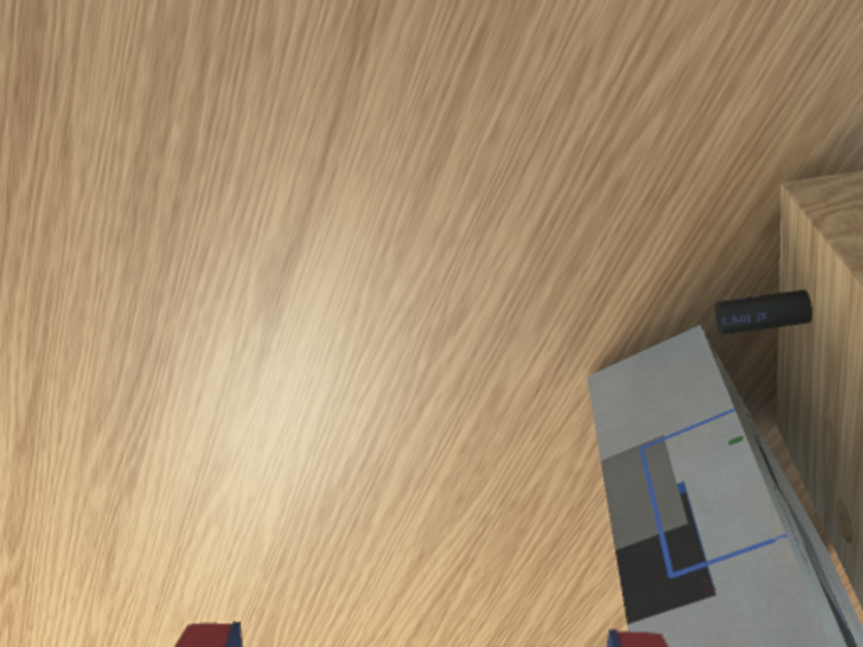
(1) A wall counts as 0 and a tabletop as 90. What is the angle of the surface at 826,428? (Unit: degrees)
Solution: 3
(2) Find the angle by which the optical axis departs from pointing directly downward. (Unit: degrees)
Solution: 32
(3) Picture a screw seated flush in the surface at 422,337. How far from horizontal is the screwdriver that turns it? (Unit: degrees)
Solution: 90
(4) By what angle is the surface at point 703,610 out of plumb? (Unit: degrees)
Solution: 0
